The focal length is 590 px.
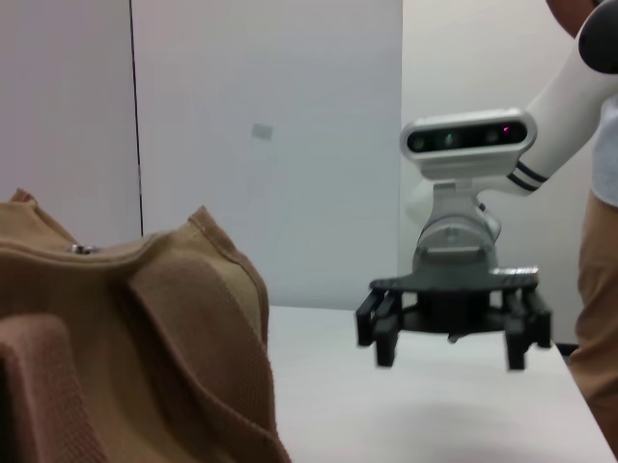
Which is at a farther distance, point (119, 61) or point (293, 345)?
point (119, 61)

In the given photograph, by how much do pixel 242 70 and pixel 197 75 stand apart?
0.07 meters

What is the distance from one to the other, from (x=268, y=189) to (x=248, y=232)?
73mm

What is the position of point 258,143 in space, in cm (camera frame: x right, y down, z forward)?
(-6.4, -13.3, 85.6)

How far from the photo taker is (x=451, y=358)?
644 mm

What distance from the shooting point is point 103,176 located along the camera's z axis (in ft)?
2.68

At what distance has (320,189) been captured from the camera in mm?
849

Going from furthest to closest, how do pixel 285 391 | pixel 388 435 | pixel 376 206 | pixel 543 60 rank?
pixel 543 60 → pixel 376 206 → pixel 285 391 → pixel 388 435

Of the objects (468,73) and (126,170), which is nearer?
(126,170)

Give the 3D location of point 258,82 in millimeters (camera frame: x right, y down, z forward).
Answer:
(-63, -217, 839)

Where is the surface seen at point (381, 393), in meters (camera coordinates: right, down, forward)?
(0.075, 0.150, 0.557)

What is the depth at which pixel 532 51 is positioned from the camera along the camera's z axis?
1460mm

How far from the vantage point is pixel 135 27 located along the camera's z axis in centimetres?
86.3

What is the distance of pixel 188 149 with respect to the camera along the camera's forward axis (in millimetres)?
879

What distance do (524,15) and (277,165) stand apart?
92.8 cm

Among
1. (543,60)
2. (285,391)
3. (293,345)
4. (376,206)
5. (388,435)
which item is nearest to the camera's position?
(388,435)

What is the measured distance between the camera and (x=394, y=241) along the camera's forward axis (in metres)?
0.83

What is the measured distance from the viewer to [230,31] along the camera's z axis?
0.83m

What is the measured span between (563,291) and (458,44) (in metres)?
0.73

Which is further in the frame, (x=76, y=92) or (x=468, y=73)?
(x=468, y=73)

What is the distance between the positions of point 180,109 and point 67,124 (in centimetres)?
18.0

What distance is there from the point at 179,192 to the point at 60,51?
0.26 metres

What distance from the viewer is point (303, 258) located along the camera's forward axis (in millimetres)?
870
